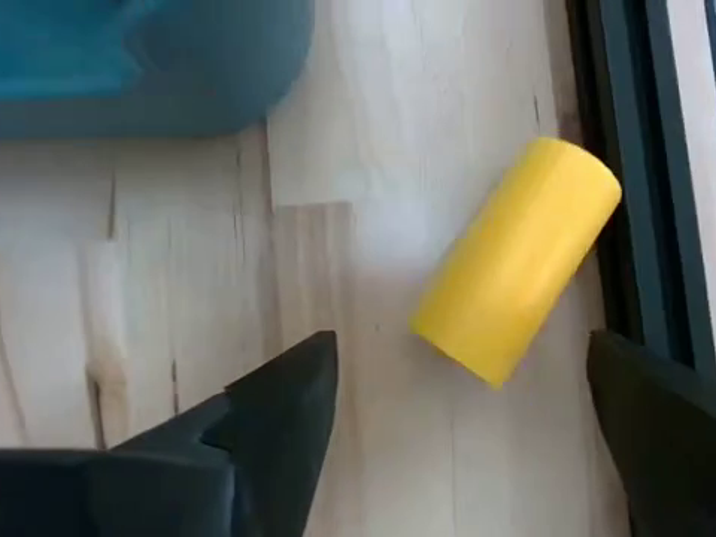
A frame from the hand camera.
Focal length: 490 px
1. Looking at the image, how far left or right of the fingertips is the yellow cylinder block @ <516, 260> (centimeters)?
right: 1.3 centimeters
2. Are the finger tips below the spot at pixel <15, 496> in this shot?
no
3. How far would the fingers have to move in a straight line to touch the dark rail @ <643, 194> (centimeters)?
6.4 centimeters
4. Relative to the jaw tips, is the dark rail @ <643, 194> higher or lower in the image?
higher
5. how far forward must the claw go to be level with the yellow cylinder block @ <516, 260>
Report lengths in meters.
0.009 meters
